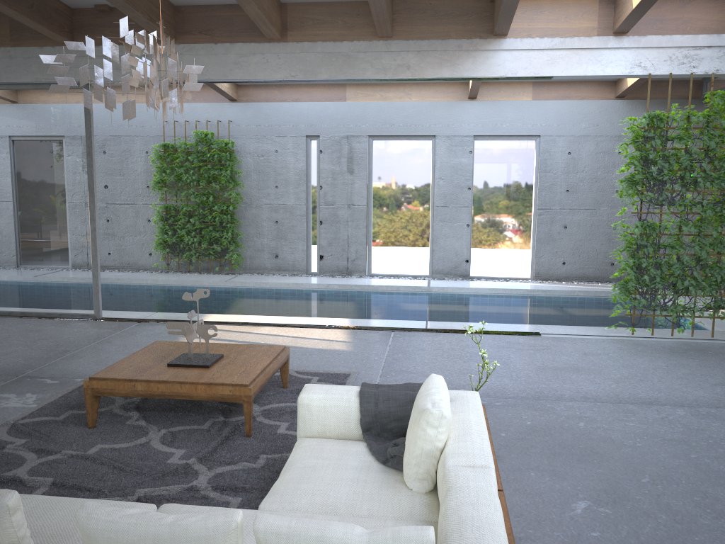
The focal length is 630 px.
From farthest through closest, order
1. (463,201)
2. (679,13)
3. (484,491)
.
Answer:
(463,201) > (679,13) > (484,491)

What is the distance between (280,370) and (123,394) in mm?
1254

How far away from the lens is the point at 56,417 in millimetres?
4268

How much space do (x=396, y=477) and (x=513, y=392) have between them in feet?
7.88

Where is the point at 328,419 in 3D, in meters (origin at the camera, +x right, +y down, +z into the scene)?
(-0.18, 0.76, 3.24)

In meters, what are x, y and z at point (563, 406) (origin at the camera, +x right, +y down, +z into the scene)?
(1.47, 0.99, 4.60)

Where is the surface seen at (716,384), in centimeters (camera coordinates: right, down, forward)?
(292, 93, 518)

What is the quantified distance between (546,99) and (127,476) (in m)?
9.34

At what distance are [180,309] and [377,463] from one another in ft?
20.0

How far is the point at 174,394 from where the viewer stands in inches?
156

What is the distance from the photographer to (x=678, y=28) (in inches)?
245

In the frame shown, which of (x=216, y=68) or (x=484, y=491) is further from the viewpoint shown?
(x=216, y=68)

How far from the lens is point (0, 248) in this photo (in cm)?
755

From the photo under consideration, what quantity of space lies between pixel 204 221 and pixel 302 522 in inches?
395

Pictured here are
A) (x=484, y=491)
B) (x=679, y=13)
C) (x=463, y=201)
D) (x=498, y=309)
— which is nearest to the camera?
(x=484, y=491)

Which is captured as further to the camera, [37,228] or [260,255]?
[260,255]

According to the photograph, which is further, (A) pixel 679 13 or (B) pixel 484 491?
(A) pixel 679 13

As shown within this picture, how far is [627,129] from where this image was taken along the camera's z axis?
6.43m

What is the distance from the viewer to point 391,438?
3.20 m

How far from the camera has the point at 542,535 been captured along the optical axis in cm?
288

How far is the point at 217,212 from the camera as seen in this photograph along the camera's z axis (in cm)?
1121

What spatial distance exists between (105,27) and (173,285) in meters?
4.65

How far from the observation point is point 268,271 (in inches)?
451
